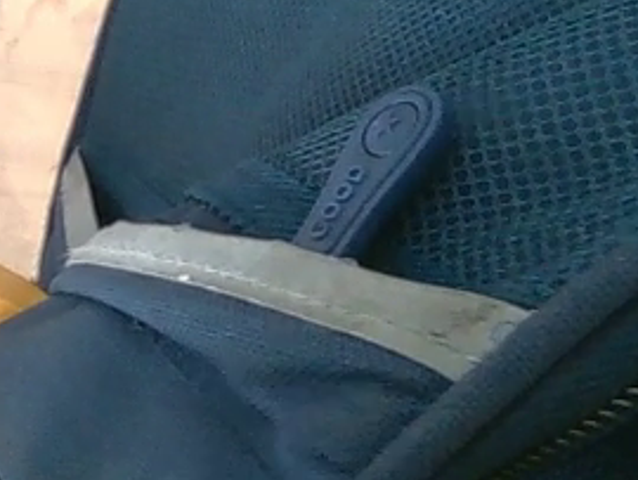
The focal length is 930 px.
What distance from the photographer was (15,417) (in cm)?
13.5

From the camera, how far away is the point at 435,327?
10.5 cm

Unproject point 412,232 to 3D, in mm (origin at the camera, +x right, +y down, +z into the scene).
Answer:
(12, -1, 128)

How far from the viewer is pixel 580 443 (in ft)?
0.319

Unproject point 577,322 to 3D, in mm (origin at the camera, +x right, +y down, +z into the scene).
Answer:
(24, 8, 92)

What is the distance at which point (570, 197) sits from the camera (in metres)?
0.116

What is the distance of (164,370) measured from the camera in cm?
13.2

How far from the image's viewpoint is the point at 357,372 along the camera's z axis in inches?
4.14

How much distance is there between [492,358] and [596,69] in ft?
0.156

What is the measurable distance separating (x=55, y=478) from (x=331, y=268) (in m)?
0.047

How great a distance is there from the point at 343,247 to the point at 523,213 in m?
0.023

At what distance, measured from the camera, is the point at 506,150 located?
12.5cm

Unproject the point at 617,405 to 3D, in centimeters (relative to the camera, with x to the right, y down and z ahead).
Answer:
(2.8, 1.6, 9.7)

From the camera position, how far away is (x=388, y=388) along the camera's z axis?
0.102 metres

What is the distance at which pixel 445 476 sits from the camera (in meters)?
0.092
